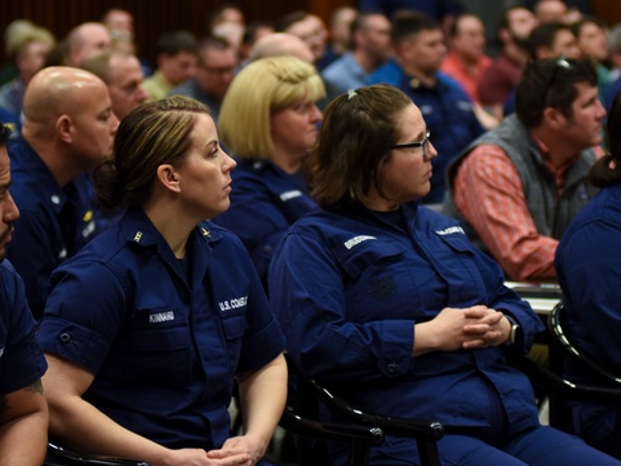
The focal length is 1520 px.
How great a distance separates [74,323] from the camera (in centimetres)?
277

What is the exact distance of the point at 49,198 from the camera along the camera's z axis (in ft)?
12.9

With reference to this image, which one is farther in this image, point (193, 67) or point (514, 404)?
point (193, 67)

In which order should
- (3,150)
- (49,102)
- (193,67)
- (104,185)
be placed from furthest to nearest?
(193,67), (49,102), (104,185), (3,150)

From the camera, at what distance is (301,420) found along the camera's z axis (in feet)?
9.89

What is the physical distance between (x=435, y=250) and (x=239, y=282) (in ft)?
1.77

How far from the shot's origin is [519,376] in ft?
10.7

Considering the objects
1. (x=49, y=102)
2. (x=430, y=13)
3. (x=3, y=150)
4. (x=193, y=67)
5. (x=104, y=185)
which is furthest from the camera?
(x=430, y=13)

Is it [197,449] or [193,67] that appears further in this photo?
[193,67]

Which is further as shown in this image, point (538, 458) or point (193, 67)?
point (193, 67)

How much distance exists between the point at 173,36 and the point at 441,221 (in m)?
5.92

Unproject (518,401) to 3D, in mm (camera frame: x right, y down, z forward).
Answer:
(441, 358, 3220)

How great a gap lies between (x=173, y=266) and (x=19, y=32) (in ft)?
25.0

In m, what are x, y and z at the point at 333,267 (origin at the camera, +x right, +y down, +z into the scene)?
(0.05, 0.07, 3.19)

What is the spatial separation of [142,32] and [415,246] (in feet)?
32.8

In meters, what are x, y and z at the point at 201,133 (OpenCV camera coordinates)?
(-0.21, -0.19, 2.97)

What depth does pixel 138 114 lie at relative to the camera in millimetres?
2995

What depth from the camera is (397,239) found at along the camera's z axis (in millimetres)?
3287

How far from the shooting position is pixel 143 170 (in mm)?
2943

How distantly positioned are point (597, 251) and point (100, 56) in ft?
8.37

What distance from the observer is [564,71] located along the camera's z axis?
14.5ft

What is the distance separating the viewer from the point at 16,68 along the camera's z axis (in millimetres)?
9980

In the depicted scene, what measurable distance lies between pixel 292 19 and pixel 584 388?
7.01m
